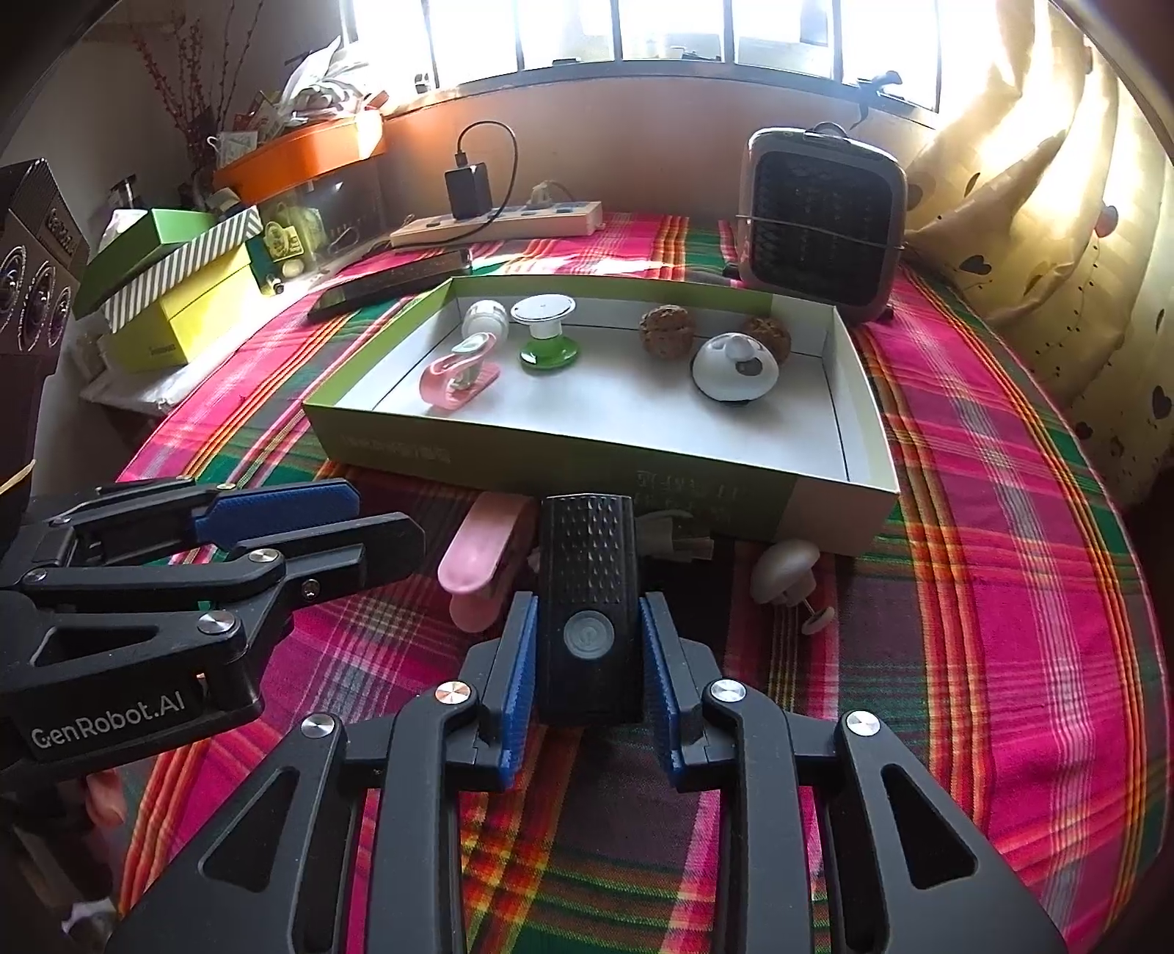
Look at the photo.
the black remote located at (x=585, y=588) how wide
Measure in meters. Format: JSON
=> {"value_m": 0.026}
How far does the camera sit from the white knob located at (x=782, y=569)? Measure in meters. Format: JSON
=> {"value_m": 0.121}
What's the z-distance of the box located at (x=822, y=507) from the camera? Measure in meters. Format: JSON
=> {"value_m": 0.130}
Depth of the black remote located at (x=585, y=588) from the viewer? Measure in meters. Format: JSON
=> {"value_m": 0.116}
